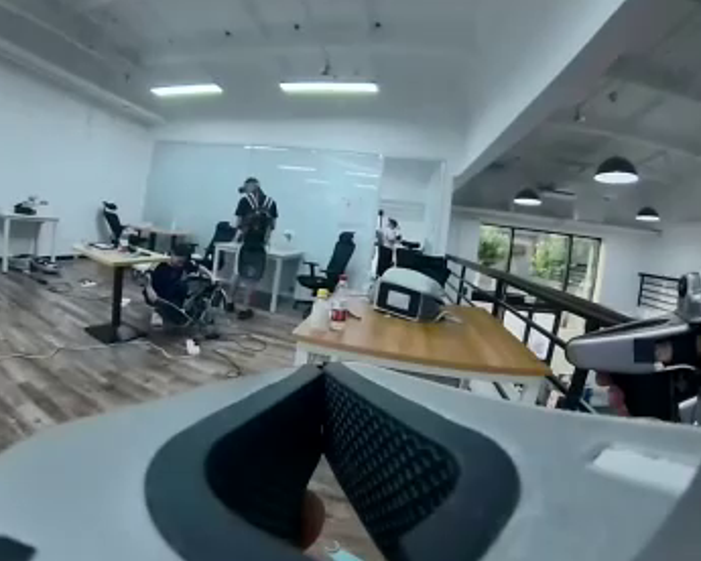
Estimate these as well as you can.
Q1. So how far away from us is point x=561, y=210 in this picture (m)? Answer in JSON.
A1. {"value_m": 5.7}

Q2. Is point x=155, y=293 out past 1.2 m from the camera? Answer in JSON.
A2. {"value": true}

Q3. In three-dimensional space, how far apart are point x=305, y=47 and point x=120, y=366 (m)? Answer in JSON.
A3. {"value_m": 4.1}

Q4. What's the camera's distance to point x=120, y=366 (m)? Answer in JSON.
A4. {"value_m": 1.9}

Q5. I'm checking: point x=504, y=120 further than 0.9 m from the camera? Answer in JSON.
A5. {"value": true}

